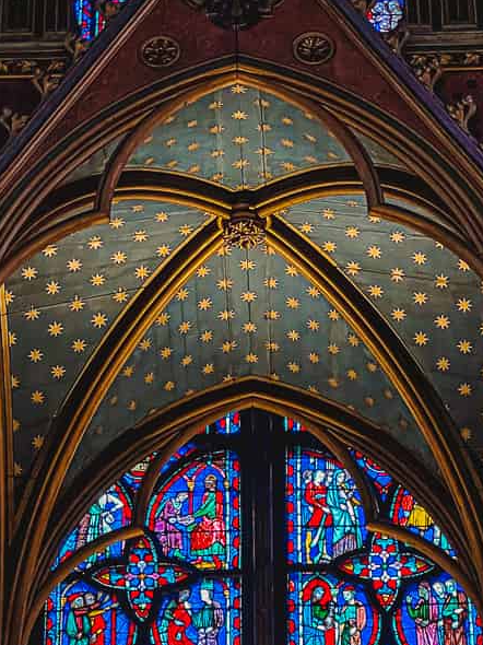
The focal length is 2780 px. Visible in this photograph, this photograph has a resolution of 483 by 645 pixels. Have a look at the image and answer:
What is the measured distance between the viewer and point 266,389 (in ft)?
51.5

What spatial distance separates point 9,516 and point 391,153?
299cm

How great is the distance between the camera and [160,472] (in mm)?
15987

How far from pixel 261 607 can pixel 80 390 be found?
5.82 ft

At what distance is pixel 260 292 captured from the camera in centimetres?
1547

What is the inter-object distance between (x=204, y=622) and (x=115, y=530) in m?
0.74

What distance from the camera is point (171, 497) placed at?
16.4m

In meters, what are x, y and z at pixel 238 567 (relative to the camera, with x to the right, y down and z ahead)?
(-0.02, 1.43, 16.11)

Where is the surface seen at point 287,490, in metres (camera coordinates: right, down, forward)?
(0.27, 0.99, 16.41)

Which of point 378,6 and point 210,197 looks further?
point 378,6

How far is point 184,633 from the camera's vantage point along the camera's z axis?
52.2 ft

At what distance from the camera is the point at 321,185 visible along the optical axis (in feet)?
47.7

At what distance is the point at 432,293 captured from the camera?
1508cm

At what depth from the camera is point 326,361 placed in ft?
51.1

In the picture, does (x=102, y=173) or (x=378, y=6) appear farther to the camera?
(x=378, y=6)

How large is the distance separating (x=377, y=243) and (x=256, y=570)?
2.24m

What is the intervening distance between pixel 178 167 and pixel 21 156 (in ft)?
4.01

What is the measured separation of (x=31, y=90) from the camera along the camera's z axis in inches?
558

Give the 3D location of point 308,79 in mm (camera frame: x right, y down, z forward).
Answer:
(336, -1216, 13896)

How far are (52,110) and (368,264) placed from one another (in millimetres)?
2207
